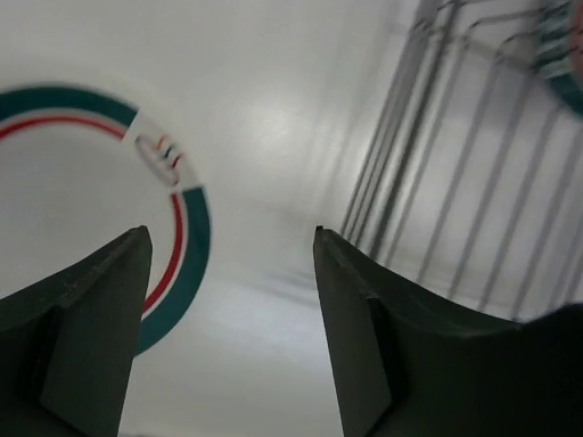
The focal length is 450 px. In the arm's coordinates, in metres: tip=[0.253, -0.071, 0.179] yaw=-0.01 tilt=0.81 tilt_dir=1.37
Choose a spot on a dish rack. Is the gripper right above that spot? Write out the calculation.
Dish rack: at (479, 200)
Spot straight below the gripper: (194, 189)
Offset right in the picture ~ 0.232 m
Offset up in the picture ~ -0.017 m
Picture right, in the arm's axes = (cos(yaw), sin(yaw)) = (cos(-0.01), sin(-0.01)) = (1.000, -0.010)
Picture up, in the arm's axes = (-sin(yaw), cos(yaw)) = (0.010, 1.000)
Move = offset right * picture right + offset up * picture up = 0.232 * (1.000, -0.010) + (-0.017) * (0.010, 1.000) = (0.232, -0.019) m
Target = tip + move = (0.253, -0.071) + (0.232, -0.019) = (0.485, -0.090) m
Length of the move = sqrt(0.232**2 + (-0.019)**2) = 0.233 m
Lined up (within 0.02 m)? 0.233 >= 0.02, so no
